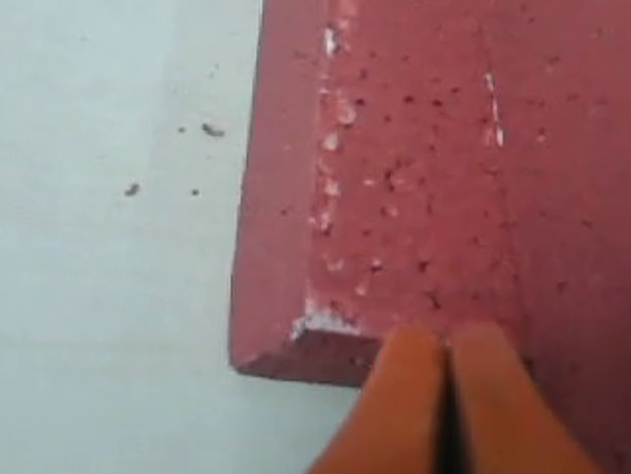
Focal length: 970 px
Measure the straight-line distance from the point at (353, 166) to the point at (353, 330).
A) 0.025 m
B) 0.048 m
A)
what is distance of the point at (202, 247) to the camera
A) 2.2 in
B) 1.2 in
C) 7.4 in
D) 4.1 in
C)
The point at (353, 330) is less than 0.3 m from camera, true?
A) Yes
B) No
A)
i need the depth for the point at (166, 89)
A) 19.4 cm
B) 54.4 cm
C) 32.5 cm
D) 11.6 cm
A)
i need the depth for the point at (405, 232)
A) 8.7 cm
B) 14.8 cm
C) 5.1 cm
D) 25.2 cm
B)
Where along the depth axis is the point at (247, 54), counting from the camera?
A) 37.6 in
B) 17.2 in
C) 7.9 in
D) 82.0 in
C)
